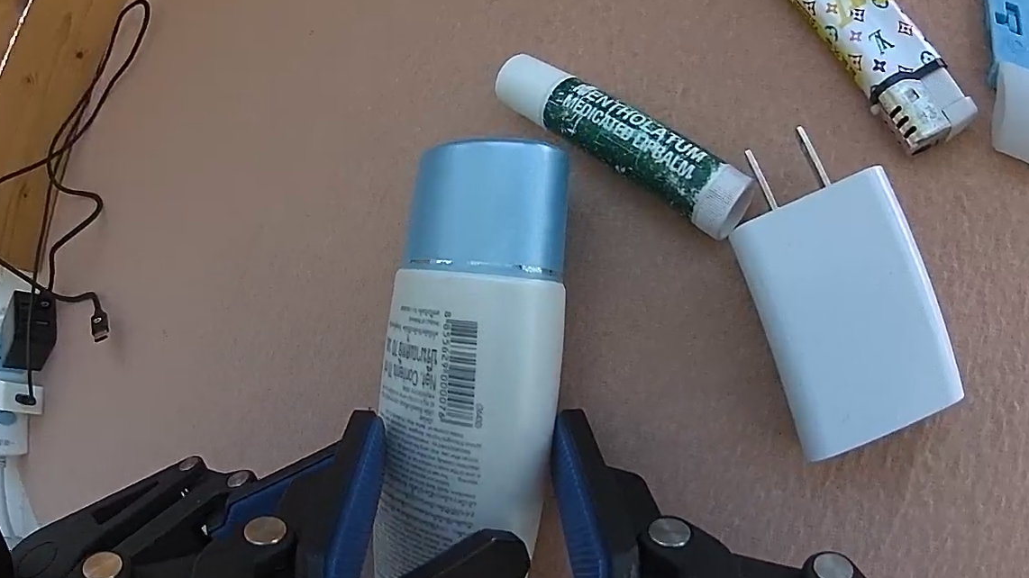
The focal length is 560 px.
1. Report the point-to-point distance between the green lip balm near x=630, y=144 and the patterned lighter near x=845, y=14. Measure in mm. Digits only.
64
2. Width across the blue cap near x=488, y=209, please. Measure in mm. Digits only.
34
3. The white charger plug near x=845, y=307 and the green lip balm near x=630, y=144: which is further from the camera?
green lip balm
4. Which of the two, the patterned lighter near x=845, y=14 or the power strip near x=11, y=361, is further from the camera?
power strip
